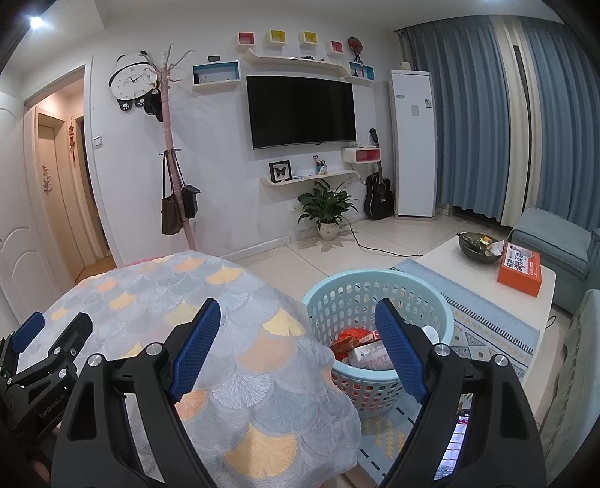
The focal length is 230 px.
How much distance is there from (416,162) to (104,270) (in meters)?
3.760

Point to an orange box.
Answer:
(521, 268)

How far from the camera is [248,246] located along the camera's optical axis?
199.0cm

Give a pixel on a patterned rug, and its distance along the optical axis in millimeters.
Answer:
(488,326), 518 millimeters

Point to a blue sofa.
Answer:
[555, 247]

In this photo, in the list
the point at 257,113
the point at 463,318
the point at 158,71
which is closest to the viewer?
the point at 463,318

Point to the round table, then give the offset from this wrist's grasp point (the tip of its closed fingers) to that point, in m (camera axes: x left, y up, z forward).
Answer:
[158, 285], offset (0.242, -0.034, 0.206)

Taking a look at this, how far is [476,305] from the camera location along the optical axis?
2.014ft

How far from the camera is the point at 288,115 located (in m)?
1.700

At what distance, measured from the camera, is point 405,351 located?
7.6 cm

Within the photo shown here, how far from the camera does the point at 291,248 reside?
2.059 metres

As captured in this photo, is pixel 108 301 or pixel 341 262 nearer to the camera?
pixel 108 301

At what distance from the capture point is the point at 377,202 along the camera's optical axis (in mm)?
2455

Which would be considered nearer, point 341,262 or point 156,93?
point 156,93

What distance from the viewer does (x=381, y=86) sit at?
2106 mm

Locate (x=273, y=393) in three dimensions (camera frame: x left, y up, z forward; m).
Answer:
(0.023, -0.130, 0.170)

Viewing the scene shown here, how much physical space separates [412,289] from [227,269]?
1.159 ft

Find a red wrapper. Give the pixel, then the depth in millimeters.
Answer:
[351, 335], 469 millimeters

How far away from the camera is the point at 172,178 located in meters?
1.288

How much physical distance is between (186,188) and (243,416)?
1491mm

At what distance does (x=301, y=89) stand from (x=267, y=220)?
3.943 feet

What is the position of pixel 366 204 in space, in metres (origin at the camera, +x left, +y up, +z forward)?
(-0.741, 0.446, 2.478)

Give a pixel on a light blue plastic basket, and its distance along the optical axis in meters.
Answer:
(338, 296), 0.466 meters
